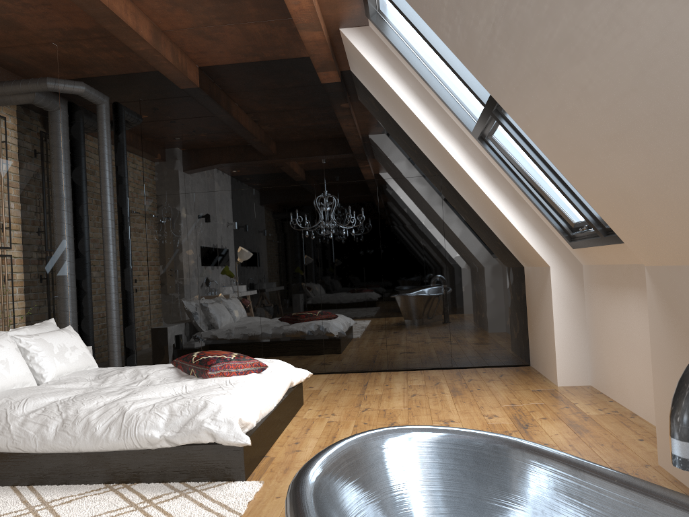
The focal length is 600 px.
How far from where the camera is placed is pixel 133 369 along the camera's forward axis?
440 centimetres

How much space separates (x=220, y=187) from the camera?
21.1 feet

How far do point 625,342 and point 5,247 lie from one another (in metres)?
4.74

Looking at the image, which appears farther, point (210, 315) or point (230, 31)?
point (210, 315)

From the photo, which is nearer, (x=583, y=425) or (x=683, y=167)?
(x=683, y=167)

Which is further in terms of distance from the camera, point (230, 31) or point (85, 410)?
point (230, 31)

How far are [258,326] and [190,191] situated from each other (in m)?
1.64

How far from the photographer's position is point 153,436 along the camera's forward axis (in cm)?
310

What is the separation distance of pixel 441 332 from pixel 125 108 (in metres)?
4.20

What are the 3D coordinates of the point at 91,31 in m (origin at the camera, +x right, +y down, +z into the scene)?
(-2.30, -2.06, 5.43)

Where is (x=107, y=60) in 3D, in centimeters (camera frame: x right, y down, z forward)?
(-244, -204, 615)

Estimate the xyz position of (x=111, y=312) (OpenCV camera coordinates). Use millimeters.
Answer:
(-2451, 562, 6273)

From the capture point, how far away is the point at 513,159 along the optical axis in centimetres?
472

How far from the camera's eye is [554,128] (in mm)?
2713

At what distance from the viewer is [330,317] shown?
628 centimetres

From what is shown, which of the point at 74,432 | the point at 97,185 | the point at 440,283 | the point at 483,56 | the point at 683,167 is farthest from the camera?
the point at 97,185

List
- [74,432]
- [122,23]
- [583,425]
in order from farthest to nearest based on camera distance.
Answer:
[122,23] → [583,425] → [74,432]

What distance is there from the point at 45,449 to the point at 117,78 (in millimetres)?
4616

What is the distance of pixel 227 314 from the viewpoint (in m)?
6.40

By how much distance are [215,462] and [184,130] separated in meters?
4.31

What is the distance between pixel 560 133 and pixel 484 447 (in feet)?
5.35

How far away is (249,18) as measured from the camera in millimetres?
5334

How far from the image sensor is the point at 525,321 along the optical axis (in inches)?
239
